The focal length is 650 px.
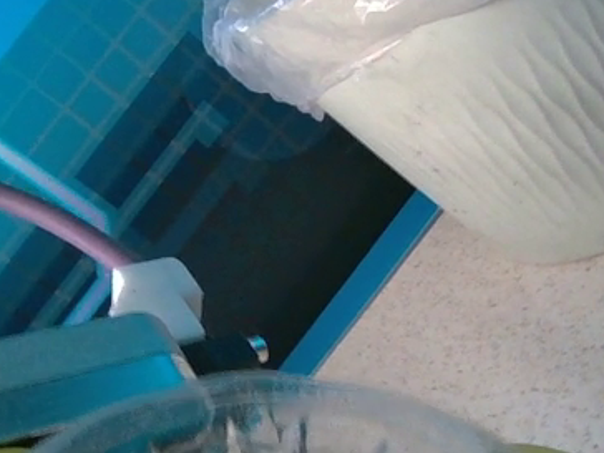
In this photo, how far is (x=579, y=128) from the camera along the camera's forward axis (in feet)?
1.34

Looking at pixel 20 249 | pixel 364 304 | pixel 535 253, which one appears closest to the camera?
pixel 535 253

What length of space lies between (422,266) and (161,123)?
28.3cm

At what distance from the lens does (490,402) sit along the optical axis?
1.576 feet

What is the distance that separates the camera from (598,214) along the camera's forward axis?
0.46m

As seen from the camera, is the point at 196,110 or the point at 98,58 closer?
the point at 98,58

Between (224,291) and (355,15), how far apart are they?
0.39 metres

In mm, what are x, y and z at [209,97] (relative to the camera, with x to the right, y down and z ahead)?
(-89, -125, 624)

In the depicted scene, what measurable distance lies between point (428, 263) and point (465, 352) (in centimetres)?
12.0

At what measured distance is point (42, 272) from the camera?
0.58 m

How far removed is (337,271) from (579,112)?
36.8cm

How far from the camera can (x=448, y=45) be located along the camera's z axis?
1.209 ft

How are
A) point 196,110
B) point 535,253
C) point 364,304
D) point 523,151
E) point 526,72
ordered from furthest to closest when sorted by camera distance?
point 364,304, point 196,110, point 535,253, point 523,151, point 526,72

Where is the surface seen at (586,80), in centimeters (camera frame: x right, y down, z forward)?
(16.5, -8.5, 39.2)

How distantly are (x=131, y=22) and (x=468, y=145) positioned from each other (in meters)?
0.33

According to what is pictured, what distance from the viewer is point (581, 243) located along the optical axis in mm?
480

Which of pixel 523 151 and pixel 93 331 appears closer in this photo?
pixel 93 331

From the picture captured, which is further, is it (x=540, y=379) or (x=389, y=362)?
(x=389, y=362)

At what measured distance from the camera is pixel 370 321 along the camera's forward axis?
2.081 feet

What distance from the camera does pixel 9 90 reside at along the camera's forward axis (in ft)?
1.79

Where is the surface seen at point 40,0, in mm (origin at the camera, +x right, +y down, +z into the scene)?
(-224, -194, 543)

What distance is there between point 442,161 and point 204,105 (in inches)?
10.65

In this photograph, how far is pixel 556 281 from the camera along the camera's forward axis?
0.51 m
